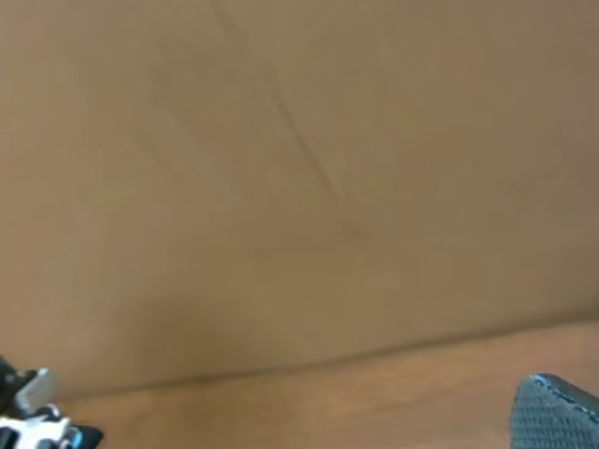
Operator: What distance separates the plain brown board @ [388, 82] from pixel [571, 83]?
Robot: 14.2 cm
Operator: distance camera the plain brown board @ [388, 82]
Robot: 49.8 cm
Operator: Let me know the depth of pixel [571, 83].
Robot: 48.4 cm
Operator: How far back from the lens is pixel [64, 193]?
Robot: 64.2 cm
Operator: Tell me the distance between the camera and pixel [116, 394].
Robot: 93.0 cm
Operator: Could you work out the distance between pixel [354, 22] and pixel [116, 394]?
Robot: 72.0 cm
